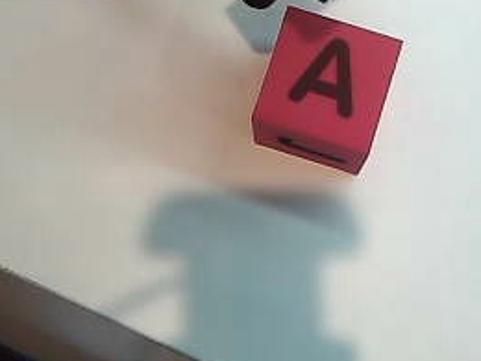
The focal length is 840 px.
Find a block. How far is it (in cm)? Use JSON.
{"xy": [326, 82], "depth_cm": 34.2}
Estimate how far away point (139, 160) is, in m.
0.39
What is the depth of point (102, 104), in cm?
38.9
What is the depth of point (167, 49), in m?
0.40
